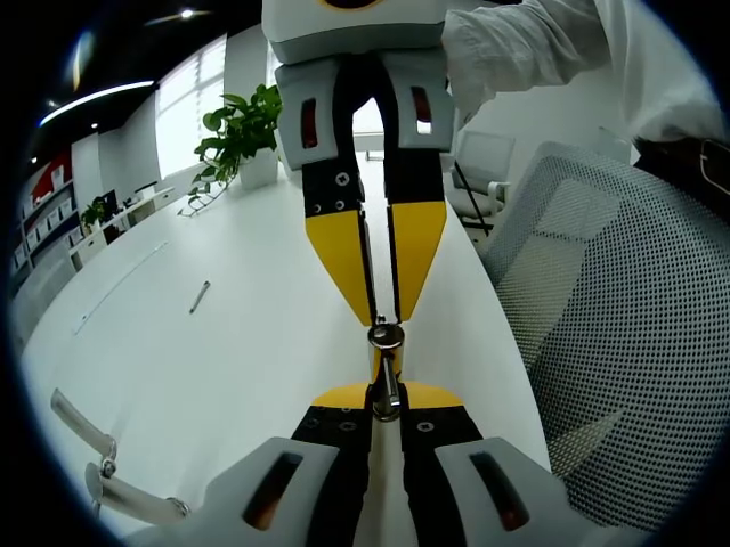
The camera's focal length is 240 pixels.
[request] Along the viewing direction, how far away is the point at column 347, row 269 (cm)? A rough figure will do. Format: JSON
[reply] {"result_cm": 9}
[request] Of the held pin at pixel column 387, row 367 and the point at column 184, row 275, which is a longer way from the camera? Format: JSON
[reply] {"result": "point at column 184, row 275"}
[request] How far does the point at column 449, row 300 lie from the point of view of this shot (cm)? A rough figure will do. Format: JSON
[reply] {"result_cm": 20}
[request] Compute the depth of the point at column 394, row 427 in camera coordinates. I need it in cm. A rough figure will do. Format: JSON
[reply] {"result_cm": 11}
[request] Tell me the distance from the viewpoint to the point at column 477, row 158. I need it in cm. A rough figure will do. Format: JSON
[reply] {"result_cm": 153}
[request] hey which is further back, the point at column 270, row 170 or the point at column 493, row 335
Format: JSON
[reply] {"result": "point at column 270, row 170"}
